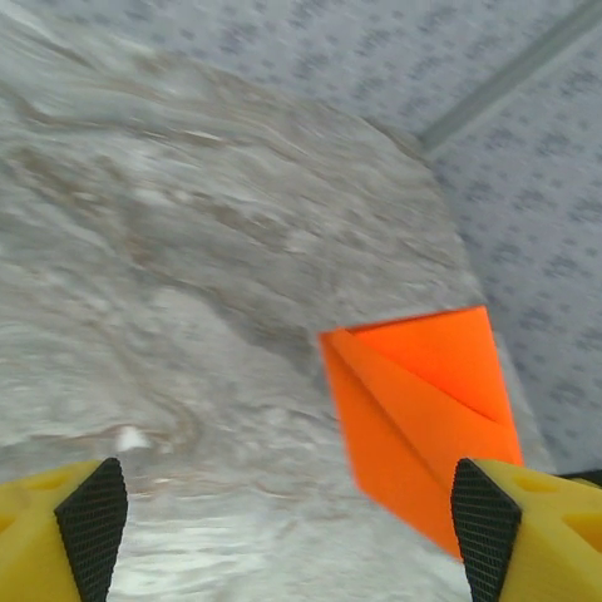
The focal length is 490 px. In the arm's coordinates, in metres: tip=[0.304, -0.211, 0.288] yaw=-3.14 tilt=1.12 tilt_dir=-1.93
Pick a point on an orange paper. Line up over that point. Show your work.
Orange paper: at (417, 383)
Where the gripper would land: (11, 562)
Error right in the image ≈ 0.131 m
Error up in the image ≈ 0.076 m
Image right, in the arm's axes = (cos(yaw), sin(yaw)) = (cos(-3.14), sin(-3.14)) = (-1.000, -0.002)
Image up, in the arm's axes = (-sin(yaw), cos(yaw)) = (0.002, -1.000)
Move = error right × image right + error up × image up = 0.131 × (-1.000, -0.002) + 0.076 × (0.002, -1.000) = (-0.131, -0.076) m
Target = tip + move = (0.304, -0.211) + (-0.131, -0.076) = (0.173, -0.287) m
Distance to move = √((-0.131)² + (-0.076)²) = 0.151 m
Already lined up (within 0.02 m)? 0.151 ≥ 0.02, so no
